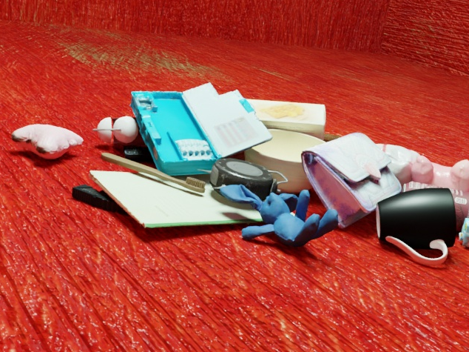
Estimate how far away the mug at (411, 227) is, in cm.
93.0
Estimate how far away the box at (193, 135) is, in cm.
110.1
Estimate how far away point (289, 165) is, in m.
1.069
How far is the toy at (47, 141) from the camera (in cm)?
108.0
